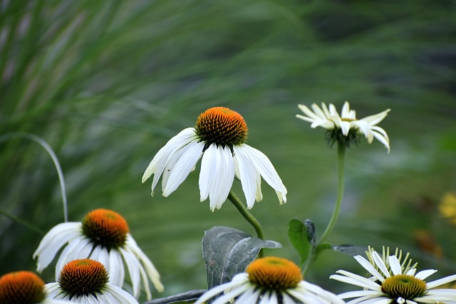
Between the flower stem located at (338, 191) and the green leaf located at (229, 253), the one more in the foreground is the green leaf.
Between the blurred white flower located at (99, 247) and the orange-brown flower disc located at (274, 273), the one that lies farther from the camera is the blurred white flower.
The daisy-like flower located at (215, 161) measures 7.1 cm across.
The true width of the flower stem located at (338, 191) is 0.4 cm.
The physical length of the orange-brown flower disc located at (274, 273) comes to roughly 2.9 cm.
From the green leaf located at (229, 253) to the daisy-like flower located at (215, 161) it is 5.5 cm.
